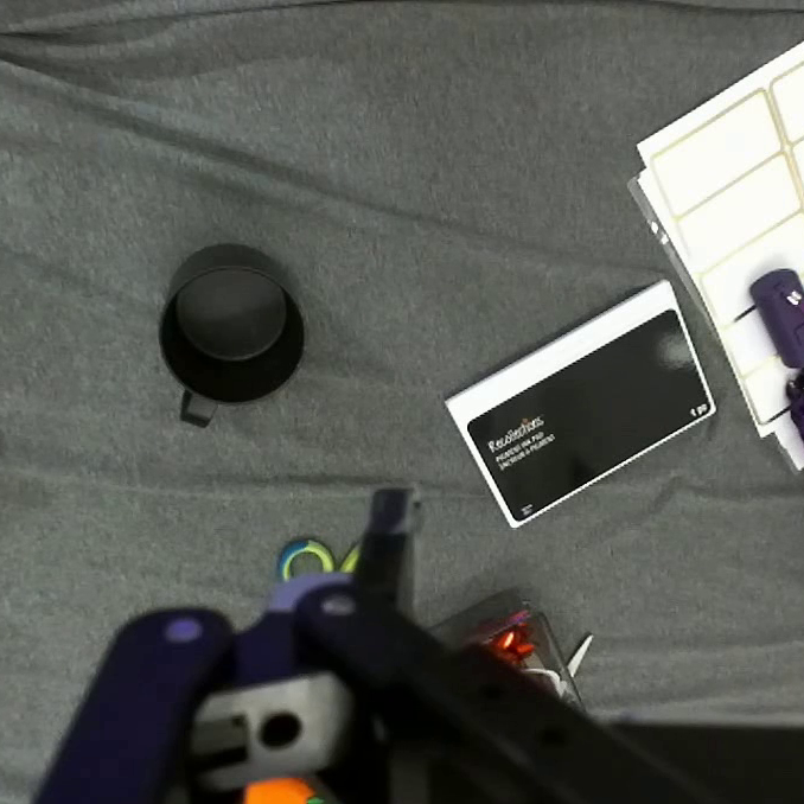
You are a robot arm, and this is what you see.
Need depth of the ink pad box at (x=587, y=408) from the camera. (Unit: m) No need to be exact. Leave out the unit.
0.68
What's the span of the ink pad box at (x=587, y=408) along its longest direction in m? No need to be exact. Leave out the unit.
0.19
